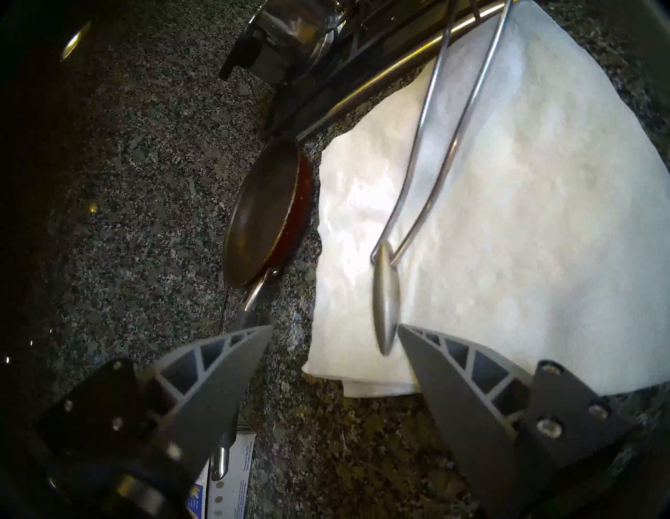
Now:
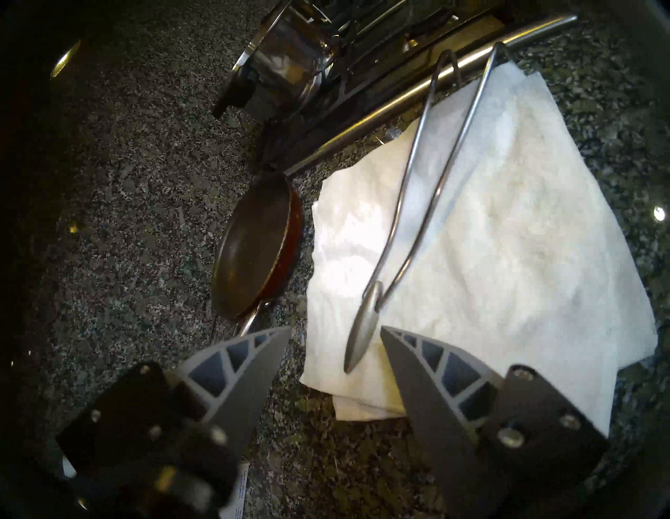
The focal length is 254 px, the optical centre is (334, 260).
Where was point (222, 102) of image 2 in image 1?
[227, 64]
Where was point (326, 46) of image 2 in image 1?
[338, 4]
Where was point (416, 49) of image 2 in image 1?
[432, 0]
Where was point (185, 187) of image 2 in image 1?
[195, 156]
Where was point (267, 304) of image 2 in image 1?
[275, 272]
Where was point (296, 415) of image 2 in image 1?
[302, 387]
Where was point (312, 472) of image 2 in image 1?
[316, 446]
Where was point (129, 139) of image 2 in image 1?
[137, 109]
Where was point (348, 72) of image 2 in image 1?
[361, 27]
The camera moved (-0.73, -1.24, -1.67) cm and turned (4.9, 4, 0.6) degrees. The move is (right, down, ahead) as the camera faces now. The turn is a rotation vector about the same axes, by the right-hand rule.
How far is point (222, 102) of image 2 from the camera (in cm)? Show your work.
Same point in image 1: (227, 64)
Lens distortion: too large to triangulate
Depth ≈ 29.1 cm
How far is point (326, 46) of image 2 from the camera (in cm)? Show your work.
Same point in image 1: (338, 4)
Lens distortion: too large to triangulate
Depth ≈ 32.6 cm
